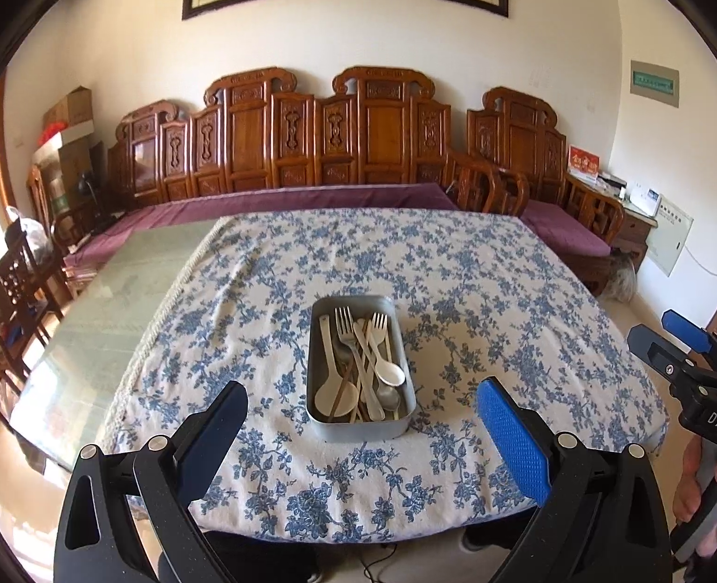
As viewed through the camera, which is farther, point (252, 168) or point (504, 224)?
point (252, 168)

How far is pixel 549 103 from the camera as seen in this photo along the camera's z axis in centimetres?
118.1

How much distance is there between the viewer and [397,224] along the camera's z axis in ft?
2.51

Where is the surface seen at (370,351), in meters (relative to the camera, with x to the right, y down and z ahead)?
(0.018, 0.088, 0.415)

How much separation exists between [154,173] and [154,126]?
0.30 meters

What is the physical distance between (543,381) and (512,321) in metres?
0.14

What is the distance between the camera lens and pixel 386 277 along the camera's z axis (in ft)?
1.87

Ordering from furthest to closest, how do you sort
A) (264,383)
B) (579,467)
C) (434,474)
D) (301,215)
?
1. (301,215)
2. (264,383)
3. (434,474)
4. (579,467)

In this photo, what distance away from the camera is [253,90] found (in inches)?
45.34

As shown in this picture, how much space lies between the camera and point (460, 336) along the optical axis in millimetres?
448

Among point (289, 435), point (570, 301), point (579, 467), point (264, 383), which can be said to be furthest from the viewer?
point (570, 301)

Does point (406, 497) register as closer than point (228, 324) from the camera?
Yes

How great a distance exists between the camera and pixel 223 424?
0.09 m

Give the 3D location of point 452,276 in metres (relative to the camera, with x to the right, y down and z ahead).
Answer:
(0.197, -0.033, 0.580)

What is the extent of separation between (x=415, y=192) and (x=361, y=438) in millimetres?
1207

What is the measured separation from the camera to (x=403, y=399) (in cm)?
34.8

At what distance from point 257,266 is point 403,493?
0.51 meters

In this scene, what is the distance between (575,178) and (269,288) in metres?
1.81

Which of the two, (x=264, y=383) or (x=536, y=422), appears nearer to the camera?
(x=536, y=422)

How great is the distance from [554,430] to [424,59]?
164.6 centimetres

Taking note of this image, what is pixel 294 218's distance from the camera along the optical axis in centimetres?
78.9

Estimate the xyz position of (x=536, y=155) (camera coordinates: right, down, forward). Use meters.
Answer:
(1.045, -0.819, 1.322)

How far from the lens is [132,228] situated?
3.617 ft
